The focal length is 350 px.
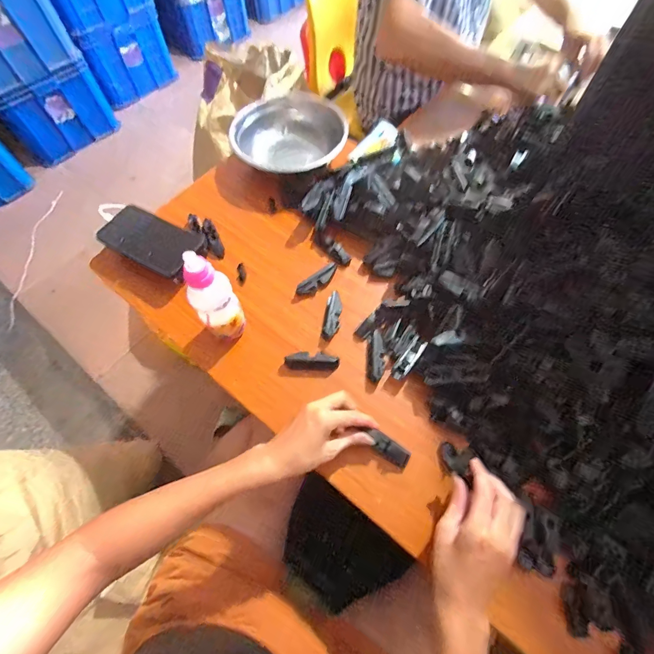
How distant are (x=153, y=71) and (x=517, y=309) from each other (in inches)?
94.95

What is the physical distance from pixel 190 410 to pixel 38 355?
72.0 cm

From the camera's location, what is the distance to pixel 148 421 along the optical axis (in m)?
1.034

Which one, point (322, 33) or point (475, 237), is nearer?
point (475, 237)

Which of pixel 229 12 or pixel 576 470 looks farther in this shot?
pixel 229 12

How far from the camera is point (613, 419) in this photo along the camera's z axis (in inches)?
14.47

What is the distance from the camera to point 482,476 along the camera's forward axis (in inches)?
13.87

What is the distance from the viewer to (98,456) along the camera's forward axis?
87.2 centimetres

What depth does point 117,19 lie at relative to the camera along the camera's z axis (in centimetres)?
169.4

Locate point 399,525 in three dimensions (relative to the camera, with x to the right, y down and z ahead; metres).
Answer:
(0.081, 0.223, 0.393)

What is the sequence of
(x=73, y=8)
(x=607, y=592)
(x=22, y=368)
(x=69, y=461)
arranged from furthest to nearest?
(x=73, y=8)
(x=22, y=368)
(x=69, y=461)
(x=607, y=592)

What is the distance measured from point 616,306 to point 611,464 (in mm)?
167

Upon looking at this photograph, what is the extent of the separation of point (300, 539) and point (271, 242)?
52.7cm

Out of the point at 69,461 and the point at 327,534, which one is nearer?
the point at 327,534

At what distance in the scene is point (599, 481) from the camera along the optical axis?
363mm

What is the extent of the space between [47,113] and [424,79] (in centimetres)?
170.5

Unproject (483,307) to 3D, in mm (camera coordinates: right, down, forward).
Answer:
(198, -24, 441)

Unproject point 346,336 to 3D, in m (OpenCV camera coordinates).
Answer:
(0.029, 0.013, 0.514)

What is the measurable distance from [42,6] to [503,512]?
86.07 inches

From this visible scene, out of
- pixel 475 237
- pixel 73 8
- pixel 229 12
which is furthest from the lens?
pixel 229 12

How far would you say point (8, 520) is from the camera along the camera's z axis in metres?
0.536

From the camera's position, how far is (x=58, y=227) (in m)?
1.508

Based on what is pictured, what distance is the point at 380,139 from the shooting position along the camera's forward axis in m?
0.656
